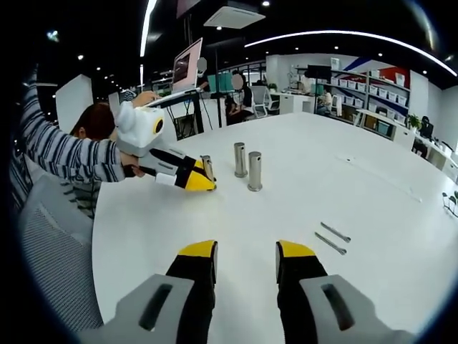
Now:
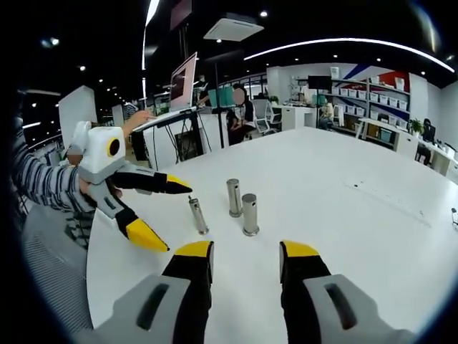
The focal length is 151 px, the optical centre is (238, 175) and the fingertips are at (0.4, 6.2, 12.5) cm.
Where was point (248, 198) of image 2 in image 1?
[254, 154]
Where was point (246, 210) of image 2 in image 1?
[251, 167]
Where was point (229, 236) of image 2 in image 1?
[235, 194]
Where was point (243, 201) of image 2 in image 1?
[249, 157]
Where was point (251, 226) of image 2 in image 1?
[255, 182]
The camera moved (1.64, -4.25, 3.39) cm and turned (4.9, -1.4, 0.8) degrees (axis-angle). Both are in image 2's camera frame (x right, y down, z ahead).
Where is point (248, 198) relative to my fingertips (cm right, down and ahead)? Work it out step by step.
Match in image 1: (254, 154)
Lens distortion: small
With the camera's turn undone = (254, 154) rotated by (-4.9, 1.4, -0.8) degrees = (257, 167)
Parallax in y = 167 - 198 = -31 px
Pixels from centre = 167 - 175 = -8 px
Depth = (focal length × move down - pixels from centre × move ahead) / parallax = (151 × (-4.25) - (-8) × 3.39) / (-31) = (-641.75 - (-27.12)) / (-31) = -614.63 / (-31) = 19.8 cm
Right of the camera = (x - centre x) × depth / focal length = (248 - 238) × 19.8 / 151 = 1.3 cm
Down from the camera = (y - centre y) × depth / focal length = (198 - 175) × 19.8 / 151 = 3.0 cm
From the fingertips = (right, down, depth) - fingertips = (1.3, 3.0, 19.8) - (0.4, 6.2, 12.5) = (0.9, -3.2, 7.3) cm
Between the fingers? no
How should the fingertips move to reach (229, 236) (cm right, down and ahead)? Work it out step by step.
Match in image 1: (235, 194)
Lens distortion: too large to triangulate
Depth by eye ≈ 22.1 cm
Right of the camera ≈ -1.4 cm
Down from the camera ≈ 9.6 cm
From the fingertips = (right, down, depth) - fingertips = (-1.4, 9.6, 22.1) - (0.4, 6.2, 12.5) = (-1.8, 3.4, 9.6) cm
Between the fingers? no
